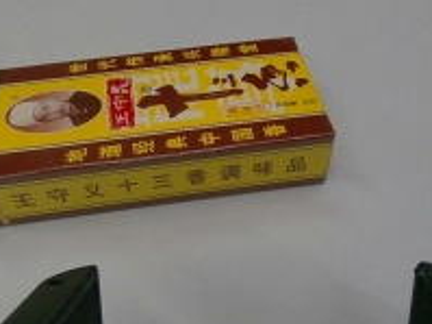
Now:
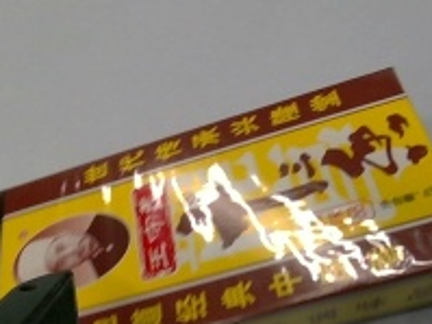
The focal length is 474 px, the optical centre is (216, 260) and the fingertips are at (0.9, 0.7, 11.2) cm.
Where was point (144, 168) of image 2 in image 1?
[116, 69]
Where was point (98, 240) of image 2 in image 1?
[76, 105]
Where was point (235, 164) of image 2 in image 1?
[182, 74]
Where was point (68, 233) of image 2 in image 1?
[52, 100]
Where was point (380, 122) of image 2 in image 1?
[282, 64]
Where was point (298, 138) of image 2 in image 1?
[227, 65]
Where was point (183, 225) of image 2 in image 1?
[142, 103]
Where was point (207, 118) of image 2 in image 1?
[163, 47]
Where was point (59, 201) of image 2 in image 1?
[46, 80]
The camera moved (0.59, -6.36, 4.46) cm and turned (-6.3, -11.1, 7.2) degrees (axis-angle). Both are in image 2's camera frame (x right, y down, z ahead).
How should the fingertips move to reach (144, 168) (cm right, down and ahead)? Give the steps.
In image 1: (116, 69)
Lens distortion: small
Without the rotation = (116, 69) rotated by (6.3, 11.1, -7.2) degrees = (180, 21)
Parallax in y = 21 - 168 = -147 px
Pixels from centre = 21 - 260 = -239 px
Depth = (focal length × move down - pixels from centre × move ahead) / parallax = (474 × (-6.36) - (-239) × 4.46) / (-147) = (-3014.64 - (-1065.94)) / (-147) = -1948.7 / (-147) = 13.3 cm
Right of the camera = (x - centre x) × depth / focal length = (144 - 216) × 13.3 / 474 = -2.0 cm
Down from the camera = (y - centre y) × depth / focal length = (168 - 260) × 13.3 / 474 = -2.6 cm
From the fingertips = (right, down, depth) - fingertips = (-2.0, -2.6, 13.3) - (0.9, 0.7, 11.2) = (-2.9, -3.3, 2.1) cm
Between the fingers? no
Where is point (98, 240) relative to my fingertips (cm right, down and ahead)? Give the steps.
In image 1: (76, 105)
Lens distortion: small
Without the rotation = (76, 105) rotated by (6.3, 11.1, -7.2) degrees = (147, 66)
Parallax in y = 66 - 240 = -174 px
Pixels from centre = 66 - 260 = -194 px
Depth = (focal length × move down - pixels from centre × move ahead) / parallax = (474 × (-6.36) - (-194) × 4.46) / (-174) = (-3014.64 - (-865.24)) / (-174) = -2149.4 / (-174) = 12.4 cm
Right of the camera = (x - centre x) × depth / focal length = (98 - 216) × 12.4 / 474 = -3.1 cm
Down from the camera = (y - centre y) × depth / focal length = (240 - 260) × 12.4 / 474 = -0.5 cm
From the fingertips = (right, down, depth) - fingertips = (-3.1, -0.5, 12.4) - (0.9, 0.7, 11.2) = (-4.0, -1.2, 1.2) cm
Between the fingers? maybe
